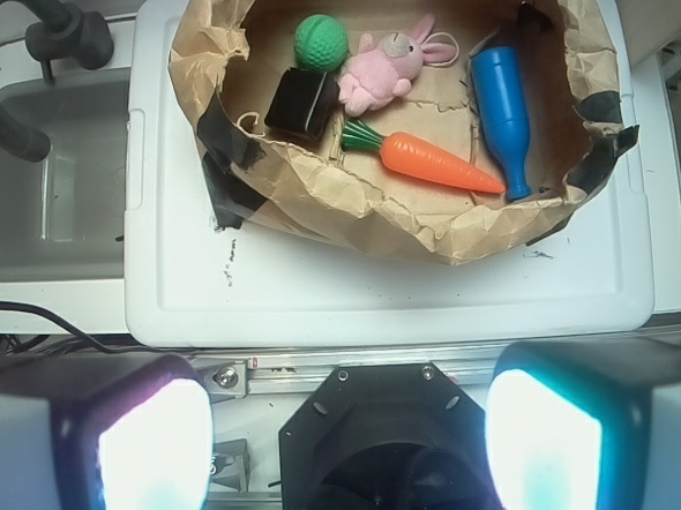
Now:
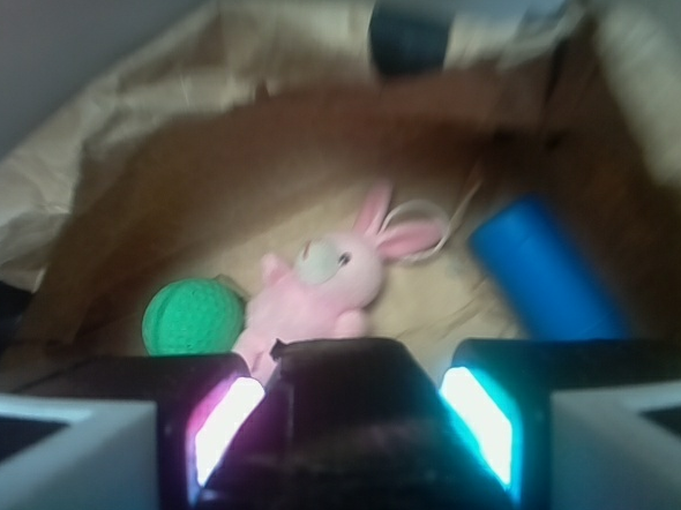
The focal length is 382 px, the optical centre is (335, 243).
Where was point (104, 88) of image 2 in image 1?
out of view
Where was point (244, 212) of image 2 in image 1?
[362, 1]
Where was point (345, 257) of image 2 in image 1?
[411, 48]
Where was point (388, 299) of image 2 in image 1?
[421, 82]
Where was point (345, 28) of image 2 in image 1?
out of view
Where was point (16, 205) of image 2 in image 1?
out of view
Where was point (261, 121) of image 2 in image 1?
out of view
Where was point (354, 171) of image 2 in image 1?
[433, 5]
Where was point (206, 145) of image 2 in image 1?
out of view
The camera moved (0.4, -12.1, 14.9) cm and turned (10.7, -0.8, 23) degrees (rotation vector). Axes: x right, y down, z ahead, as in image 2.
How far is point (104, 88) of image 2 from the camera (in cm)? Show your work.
Same point in image 1: out of view, so can't triangulate
Depth by eye ≈ 10.7 cm
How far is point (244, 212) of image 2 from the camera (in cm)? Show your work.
Same point in image 1: (362, 1)
Lens distortion: too large to triangulate
Depth by eye ≈ 19.3 cm
